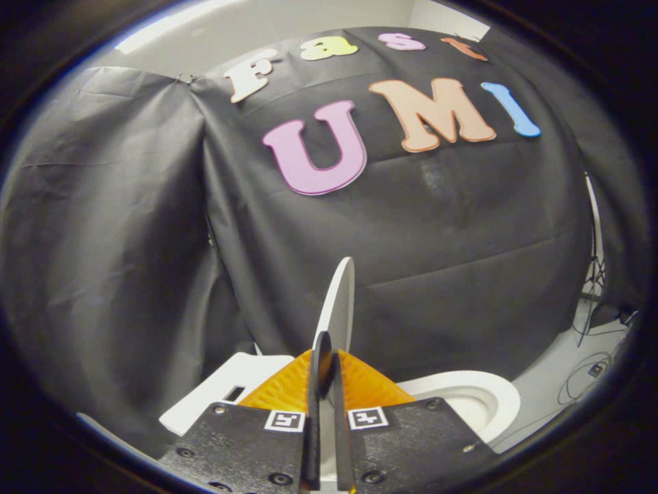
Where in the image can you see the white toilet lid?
[338, 301]

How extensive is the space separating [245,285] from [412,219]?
0.52 m

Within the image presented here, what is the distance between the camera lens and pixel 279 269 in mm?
638

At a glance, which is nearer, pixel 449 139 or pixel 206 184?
pixel 449 139

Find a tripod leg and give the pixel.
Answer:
(594,274)

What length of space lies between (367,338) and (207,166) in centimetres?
82.8

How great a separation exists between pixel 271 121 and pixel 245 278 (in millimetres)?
619

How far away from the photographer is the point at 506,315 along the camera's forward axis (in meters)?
0.48

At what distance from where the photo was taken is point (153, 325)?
0.35 m

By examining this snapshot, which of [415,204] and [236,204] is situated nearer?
[415,204]

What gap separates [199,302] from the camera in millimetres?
502

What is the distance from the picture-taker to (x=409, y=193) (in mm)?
545

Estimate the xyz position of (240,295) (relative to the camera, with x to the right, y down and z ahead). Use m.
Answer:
(-0.266, 0.165, 0.610)

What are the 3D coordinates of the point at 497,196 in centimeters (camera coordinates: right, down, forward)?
(48.3, -16.9, 47.7)

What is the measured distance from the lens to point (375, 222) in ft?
1.88

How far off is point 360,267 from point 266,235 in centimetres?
29.7

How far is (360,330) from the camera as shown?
1.947 ft

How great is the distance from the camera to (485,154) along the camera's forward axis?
472mm
